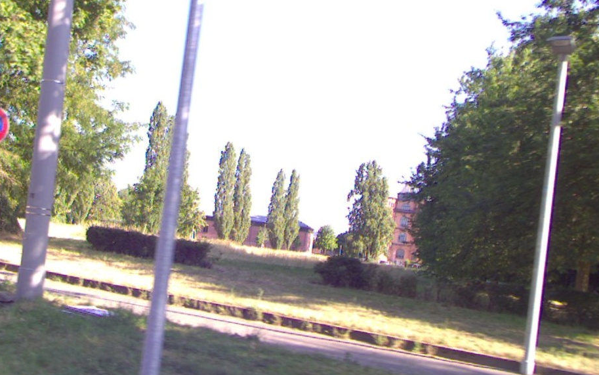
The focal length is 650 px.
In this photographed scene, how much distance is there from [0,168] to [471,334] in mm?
18108

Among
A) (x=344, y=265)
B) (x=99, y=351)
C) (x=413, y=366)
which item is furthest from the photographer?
(x=344, y=265)

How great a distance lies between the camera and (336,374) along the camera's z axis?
742cm

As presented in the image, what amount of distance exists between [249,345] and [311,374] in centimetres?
171

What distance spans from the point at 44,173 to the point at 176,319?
3186 mm

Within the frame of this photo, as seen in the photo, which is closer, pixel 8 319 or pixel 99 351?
pixel 99 351

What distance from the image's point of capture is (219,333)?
9.15 meters

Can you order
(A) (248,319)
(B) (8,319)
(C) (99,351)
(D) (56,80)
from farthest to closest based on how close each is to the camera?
(A) (248,319) > (D) (56,80) > (B) (8,319) > (C) (99,351)

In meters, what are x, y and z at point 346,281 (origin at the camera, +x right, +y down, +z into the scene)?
(1.29, 2.57, 18.56)

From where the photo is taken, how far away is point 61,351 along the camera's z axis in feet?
20.9

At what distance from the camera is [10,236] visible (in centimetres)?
2258

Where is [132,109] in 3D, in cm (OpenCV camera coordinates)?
(-747, -335, 2851)

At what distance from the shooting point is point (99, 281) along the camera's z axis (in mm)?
13787

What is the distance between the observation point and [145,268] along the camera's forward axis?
17840 mm

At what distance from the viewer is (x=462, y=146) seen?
28726 mm

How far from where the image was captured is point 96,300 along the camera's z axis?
39.2ft

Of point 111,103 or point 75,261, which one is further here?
point 111,103

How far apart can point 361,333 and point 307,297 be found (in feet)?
14.5

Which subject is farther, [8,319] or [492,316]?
[492,316]

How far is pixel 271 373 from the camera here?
6.93 m

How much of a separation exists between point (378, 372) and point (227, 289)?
7.25 metres

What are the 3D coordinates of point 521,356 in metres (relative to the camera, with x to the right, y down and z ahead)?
(3.31, 2.47, 10.05)

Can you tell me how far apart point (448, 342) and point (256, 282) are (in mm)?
7261
